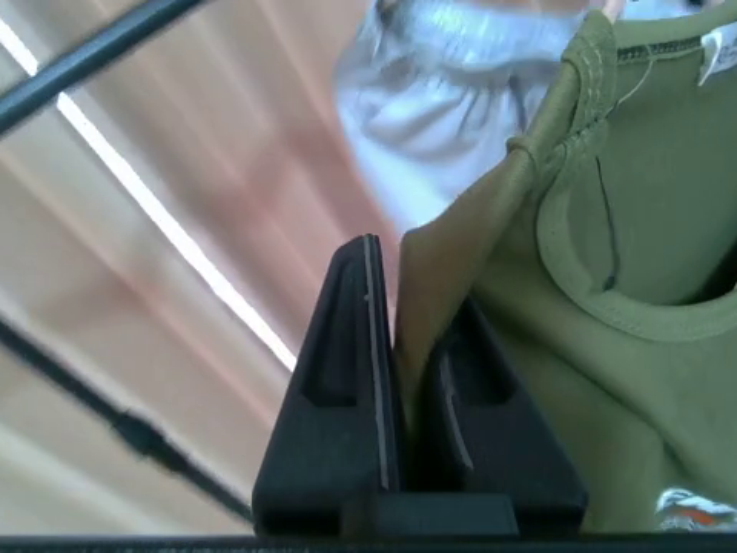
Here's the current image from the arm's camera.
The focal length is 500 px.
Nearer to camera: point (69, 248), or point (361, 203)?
point (69, 248)
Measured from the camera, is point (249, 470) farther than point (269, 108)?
yes
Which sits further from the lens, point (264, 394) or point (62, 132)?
point (264, 394)
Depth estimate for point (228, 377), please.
0.887 metres
